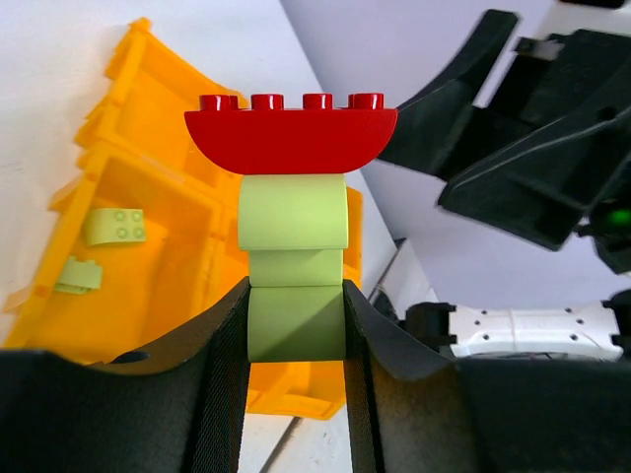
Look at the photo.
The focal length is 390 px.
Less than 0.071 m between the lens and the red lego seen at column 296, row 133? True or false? False.
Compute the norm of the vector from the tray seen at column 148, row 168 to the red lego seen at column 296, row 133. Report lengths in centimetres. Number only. 24.7
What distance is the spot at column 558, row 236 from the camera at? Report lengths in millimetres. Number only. 185
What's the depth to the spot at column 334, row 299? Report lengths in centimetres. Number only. 12.6
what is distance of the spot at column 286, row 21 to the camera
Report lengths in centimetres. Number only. 69.4
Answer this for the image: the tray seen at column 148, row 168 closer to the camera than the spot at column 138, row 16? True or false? True.
